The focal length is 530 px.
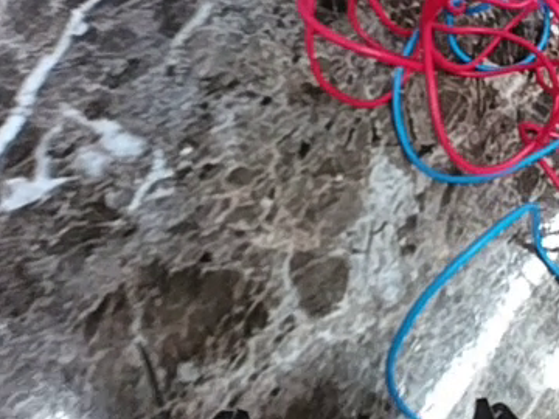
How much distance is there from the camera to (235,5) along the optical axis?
0.497 ft

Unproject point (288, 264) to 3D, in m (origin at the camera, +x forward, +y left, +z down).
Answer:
(0.136, -0.002, 0.014)

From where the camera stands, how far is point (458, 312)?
0.135 meters

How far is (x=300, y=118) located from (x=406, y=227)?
0.041m

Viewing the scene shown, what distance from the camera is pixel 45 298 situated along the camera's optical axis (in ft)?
0.427

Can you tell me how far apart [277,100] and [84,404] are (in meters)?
0.096

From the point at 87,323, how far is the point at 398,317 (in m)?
0.080

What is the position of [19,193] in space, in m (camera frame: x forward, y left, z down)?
(0.136, 0.072, -0.003)

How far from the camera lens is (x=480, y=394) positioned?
0.426ft

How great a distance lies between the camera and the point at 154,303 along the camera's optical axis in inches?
5.18

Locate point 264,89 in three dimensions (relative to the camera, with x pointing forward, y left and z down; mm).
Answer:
(146, 4, -33)

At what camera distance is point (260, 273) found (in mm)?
135

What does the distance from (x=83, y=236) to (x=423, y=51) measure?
103 millimetres

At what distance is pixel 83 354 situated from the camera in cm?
12.8

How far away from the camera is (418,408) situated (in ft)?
0.422

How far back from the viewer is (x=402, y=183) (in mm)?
142

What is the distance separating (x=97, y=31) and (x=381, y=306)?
4.43 inches

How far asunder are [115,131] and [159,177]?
19 mm
